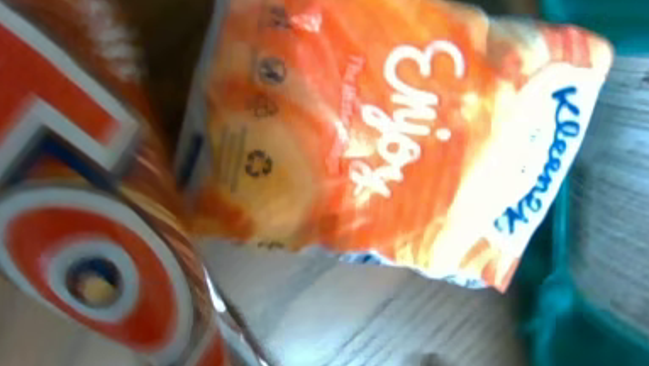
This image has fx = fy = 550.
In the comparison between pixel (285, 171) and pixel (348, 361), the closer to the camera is pixel (285, 171).
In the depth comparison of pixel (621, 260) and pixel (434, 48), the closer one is pixel (434, 48).
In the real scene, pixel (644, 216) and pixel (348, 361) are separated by 3.0 inches, point to point.
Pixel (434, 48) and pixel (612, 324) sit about 3.0 inches from each other.
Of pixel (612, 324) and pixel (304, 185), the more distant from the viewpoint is pixel (612, 324).
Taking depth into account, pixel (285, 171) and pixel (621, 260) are 3.0 inches apart.
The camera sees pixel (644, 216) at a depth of 4.4 inches.
